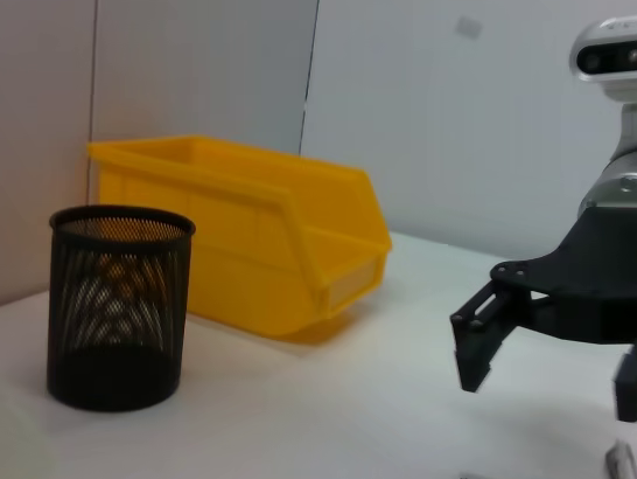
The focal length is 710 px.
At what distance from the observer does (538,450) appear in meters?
0.431

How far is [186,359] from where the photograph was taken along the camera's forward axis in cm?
48.8

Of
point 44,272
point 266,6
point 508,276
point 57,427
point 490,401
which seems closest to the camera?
point 508,276

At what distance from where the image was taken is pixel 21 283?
55.6 centimetres

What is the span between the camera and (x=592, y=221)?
36.2cm

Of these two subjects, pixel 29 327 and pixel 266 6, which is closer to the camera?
pixel 29 327

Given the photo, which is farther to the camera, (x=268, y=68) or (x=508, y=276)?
(x=268, y=68)

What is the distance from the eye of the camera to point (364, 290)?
578 millimetres

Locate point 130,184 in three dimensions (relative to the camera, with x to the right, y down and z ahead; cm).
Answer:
(-14.7, -4.3, 55.6)

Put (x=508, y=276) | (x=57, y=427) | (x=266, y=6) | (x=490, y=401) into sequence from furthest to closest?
(x=266, y=6)
(x=490, y=401)
(x=57, y=427)
(x=508, y=276)

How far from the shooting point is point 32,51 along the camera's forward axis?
513 mm

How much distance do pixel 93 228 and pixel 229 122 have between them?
351 millimetres

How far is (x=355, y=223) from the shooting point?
24.16 inches

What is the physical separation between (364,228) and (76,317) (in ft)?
0.915

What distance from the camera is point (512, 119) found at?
0.849 metres

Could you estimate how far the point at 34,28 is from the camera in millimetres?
510

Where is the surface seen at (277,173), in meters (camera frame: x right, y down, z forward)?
(-0.037, -0.059, 0.635)

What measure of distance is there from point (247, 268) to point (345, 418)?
142 mm

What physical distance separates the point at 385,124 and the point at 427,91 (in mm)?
67

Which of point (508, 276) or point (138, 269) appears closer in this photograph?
point (508, 276)

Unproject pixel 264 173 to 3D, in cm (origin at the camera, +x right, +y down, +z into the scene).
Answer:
(-4.9, -6.0, 64.0)

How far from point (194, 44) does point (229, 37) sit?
0.062 meters
